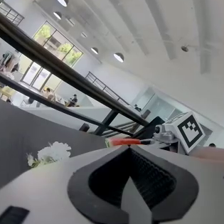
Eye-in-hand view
[request] Which is nearer to the camera, would you say: the spot at pixel x=130, y=1 or the spot at pixel x=63, y=52?
A) the spot at pixel x=63, y=52
B) the spot at pixel x=130, y=1
[reply] B
[request] Checking: how far is the spot at pixel x=163, y=63 from the spot at pixel x=63, y=52?
A) 698cm
B) 1231cm
[reply] A
[request] Estimate the camera's range to the spot at pixel x=174, y=107.
A) 507cm
B) 1060cm
[reply] A
[request] How far back from the lens is the spot at pixel x=90, y=74?
A) 243cm
B) 787cm
C) 437cm
[reply] B
[request] How far off is the spot at pixel x=130, y=1 from the spot at pixel x=63, y=103?
A) 288cm
B) 447cm
C) 695cm
D) 1079cm
[reply] C
[request] In three-dimensional space, how far apart are the spot at pixel x=90, y=74 and the spot at pixel x=77, y=54?
A) 280cm
B) 191cm
[reply] B
[request] how far away is the spot at pixel x=77, y=54 from the camera in this shot
A) 236cm
B) 1363cm
C) 759cm
D) 423cm
[reply] C
[request] If you measured from the camera, would the spot at pixel x=163, y=63 or the spot at pixel x=63, y=103 be closer?
A) the spot at pixel x=163, y=63
B) the spot at pixel x=63, y=103
[reply] A
